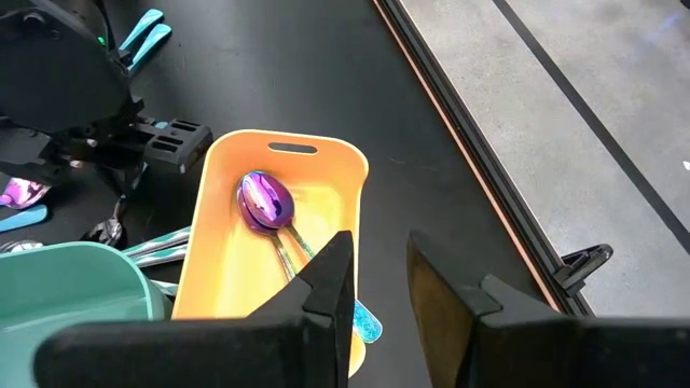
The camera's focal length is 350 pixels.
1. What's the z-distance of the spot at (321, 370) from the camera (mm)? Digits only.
53
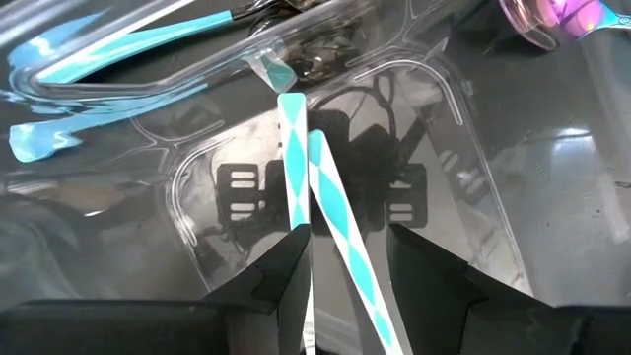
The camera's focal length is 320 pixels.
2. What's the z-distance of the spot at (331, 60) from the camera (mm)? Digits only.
141
